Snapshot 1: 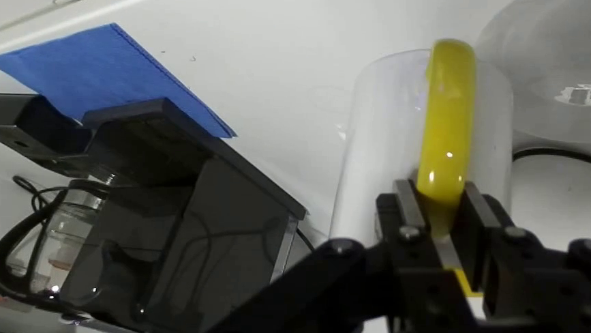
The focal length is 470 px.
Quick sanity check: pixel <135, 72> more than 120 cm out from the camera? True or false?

False.

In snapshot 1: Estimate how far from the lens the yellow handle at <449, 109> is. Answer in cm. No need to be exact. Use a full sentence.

From where the picture was taken, the yellow handle at <449, 109> is about 15 cm away.

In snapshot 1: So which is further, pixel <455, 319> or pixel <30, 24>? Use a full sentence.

Between pixel <455, 319> and pixel <30, 24>, the one lying at greater depth is pixel <30, 24>.

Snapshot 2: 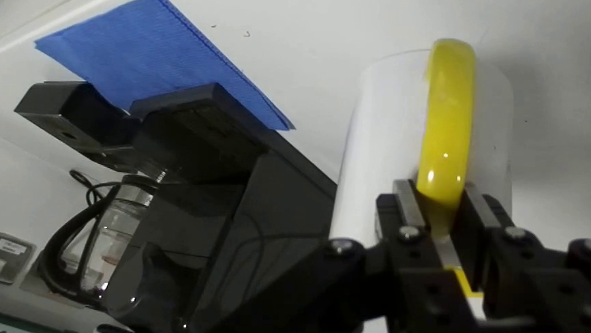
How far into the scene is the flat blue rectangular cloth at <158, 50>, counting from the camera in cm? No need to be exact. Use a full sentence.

The image puts the flat blue rectangular cloth at <158, 50> at a depth of 47 cm.

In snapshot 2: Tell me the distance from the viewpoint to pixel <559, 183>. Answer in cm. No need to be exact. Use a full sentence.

The distance between the lens and pixel <559, 183> is 43 cm.

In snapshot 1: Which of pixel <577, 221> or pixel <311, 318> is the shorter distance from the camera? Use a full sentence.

Depth-wise, of pixel <577, 221> and pixel <311, 318>, the nearer is pixel <311, 318>.

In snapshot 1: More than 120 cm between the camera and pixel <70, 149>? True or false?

False.

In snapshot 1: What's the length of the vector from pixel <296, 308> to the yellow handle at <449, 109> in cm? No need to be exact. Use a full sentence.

Measured point to point, pixel <296, 308> and the yellow handle at <449, 109> are 9 cm apart.

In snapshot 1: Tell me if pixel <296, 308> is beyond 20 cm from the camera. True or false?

False.

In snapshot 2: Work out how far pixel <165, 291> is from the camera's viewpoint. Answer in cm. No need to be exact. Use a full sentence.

The distance from the camera to pixel <165, 291> is 47 cm.

